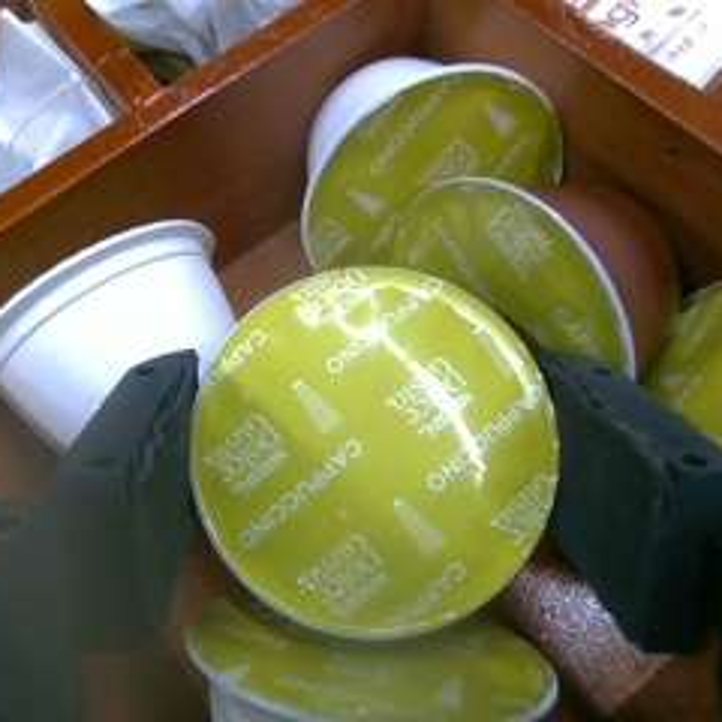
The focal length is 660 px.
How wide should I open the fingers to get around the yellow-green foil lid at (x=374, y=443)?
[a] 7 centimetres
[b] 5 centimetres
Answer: [b]
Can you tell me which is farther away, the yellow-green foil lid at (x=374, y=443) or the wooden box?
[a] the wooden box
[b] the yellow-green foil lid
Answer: [a]
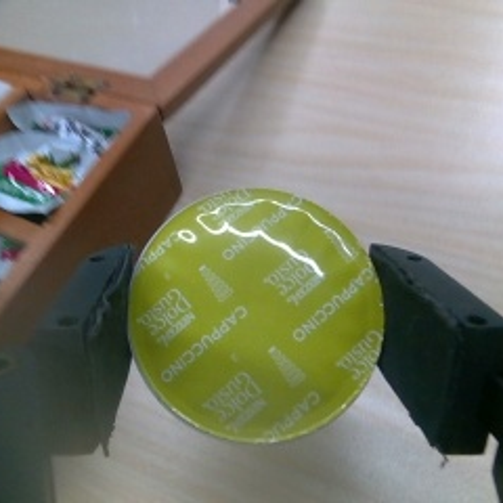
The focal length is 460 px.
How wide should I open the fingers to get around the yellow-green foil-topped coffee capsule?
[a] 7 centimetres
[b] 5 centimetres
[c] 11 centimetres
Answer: [b]
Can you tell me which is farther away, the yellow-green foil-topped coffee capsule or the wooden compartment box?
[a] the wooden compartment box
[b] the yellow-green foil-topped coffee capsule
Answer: [a]
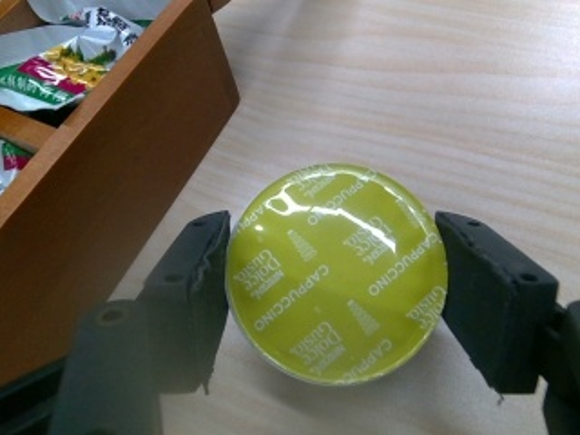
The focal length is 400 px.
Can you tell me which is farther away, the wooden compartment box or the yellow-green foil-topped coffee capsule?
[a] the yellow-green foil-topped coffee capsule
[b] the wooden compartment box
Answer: [b]
